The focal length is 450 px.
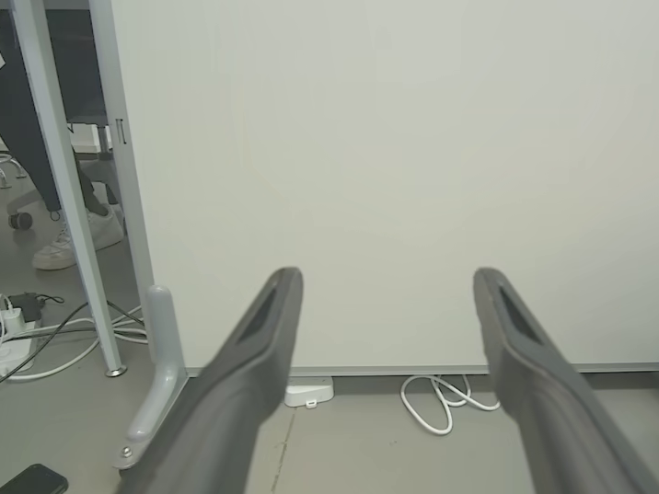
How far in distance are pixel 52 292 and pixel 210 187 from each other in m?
0.874

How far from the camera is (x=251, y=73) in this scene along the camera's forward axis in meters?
0.651

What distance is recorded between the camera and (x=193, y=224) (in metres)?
0.748

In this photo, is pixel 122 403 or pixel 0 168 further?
pixel 0 168

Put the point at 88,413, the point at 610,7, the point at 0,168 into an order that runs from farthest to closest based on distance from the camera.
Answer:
1. the point at 0,168
2. the point at 88,413
3. the point at 610,7

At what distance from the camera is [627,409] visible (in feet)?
2.526

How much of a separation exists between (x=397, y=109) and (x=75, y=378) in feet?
2.715

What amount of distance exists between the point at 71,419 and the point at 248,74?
2.236 ft

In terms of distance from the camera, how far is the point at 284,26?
0.623m

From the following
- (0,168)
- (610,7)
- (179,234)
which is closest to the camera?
(610,7)

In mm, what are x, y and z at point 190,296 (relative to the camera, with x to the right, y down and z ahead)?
(-228, 83, 800)

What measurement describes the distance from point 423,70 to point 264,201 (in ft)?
1.014

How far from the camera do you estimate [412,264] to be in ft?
2.431

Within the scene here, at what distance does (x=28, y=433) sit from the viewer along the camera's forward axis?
0.836m

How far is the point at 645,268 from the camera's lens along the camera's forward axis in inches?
27.79

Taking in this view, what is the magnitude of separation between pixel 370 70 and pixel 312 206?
22.0 centimetres

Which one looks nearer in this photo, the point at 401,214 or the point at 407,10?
the point at 407,10

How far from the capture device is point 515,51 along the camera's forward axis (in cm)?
60.1

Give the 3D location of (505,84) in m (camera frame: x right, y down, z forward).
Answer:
(0.254, -0.237, 0.619)

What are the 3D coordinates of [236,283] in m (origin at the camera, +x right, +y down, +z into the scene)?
(-0.151, 0.061, 0.783)

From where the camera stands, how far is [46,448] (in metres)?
0.801

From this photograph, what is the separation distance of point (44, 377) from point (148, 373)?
0.666 ft
